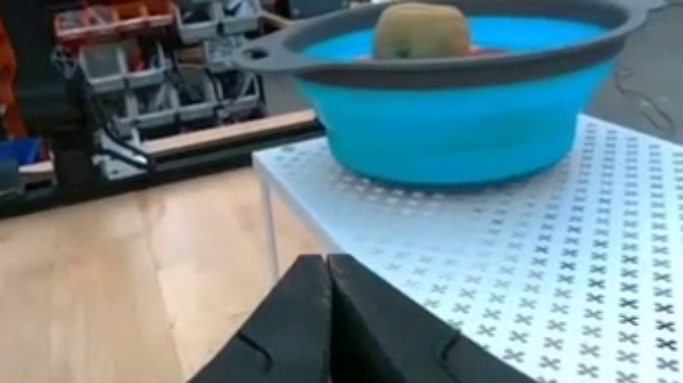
1. How far is point column 233, row 143 located from point column 282, row 124? [cm]
8.7
2. Need depth of point column 233, row 143 from the camera. [cm]
83.8
3. Which object lies further away from the lens, point column 475, row 360 or point column 282, row 124?
point column 282, row 124
